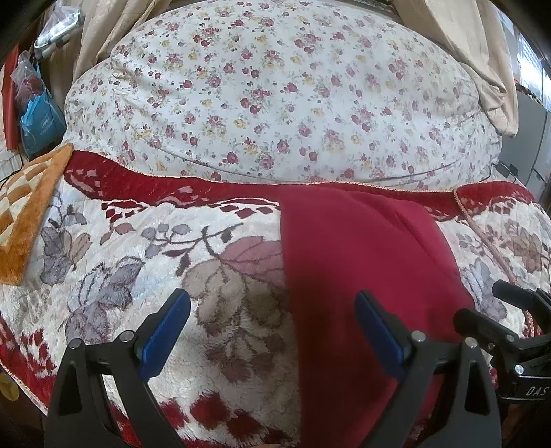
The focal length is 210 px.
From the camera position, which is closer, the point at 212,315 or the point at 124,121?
the point at 212,315

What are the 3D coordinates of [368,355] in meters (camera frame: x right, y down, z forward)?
(0.059, 0.077, 0.104)

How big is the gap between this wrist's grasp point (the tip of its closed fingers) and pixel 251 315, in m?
0.072

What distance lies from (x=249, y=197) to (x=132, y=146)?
1.110ft

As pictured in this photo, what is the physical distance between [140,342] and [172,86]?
56.1cm

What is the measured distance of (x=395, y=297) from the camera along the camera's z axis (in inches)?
5.10

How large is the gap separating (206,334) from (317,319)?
102mm

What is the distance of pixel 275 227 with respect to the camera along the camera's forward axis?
0.295m

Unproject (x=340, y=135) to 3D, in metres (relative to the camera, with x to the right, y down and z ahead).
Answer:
(0.152, -0.212, 0.420)

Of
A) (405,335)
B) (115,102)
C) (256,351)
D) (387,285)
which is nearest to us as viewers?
(405,335)

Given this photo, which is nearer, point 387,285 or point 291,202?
point 387,285

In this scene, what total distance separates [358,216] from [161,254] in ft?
0.761

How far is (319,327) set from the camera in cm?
12.8

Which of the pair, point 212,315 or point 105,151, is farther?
point 105,151

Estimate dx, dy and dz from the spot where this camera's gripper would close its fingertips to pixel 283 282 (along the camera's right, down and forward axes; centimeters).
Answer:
(1.2, 1.9, 8.5)

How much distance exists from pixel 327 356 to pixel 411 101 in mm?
645

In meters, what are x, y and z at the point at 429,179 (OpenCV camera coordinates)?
(0.427, -0.140, 0.445)

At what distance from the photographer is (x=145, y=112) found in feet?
1.299

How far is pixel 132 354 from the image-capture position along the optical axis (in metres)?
0.056

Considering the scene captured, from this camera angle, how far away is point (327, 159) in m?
0.433

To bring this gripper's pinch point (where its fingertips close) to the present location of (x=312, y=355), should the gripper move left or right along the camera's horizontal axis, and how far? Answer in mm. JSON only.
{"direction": "right", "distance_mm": 26}

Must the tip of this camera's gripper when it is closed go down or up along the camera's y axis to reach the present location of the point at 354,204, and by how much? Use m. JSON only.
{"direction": "up", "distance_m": 0.062}

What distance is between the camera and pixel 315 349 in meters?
0.120

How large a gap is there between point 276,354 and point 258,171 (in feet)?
1.211

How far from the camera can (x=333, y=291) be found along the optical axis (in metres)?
0.141

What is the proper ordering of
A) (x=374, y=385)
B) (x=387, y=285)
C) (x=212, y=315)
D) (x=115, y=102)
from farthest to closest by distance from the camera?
(x=115, y=102)
(x=212, y=315)
(x=387, y=285)
(x=374, y=385)

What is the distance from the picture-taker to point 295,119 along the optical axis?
412mm
